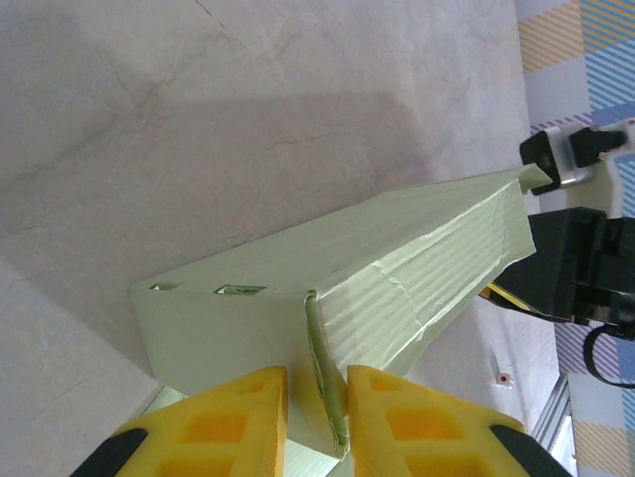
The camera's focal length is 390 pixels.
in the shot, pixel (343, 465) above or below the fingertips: below
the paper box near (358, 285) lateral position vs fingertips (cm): right: 1
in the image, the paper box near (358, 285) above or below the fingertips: above
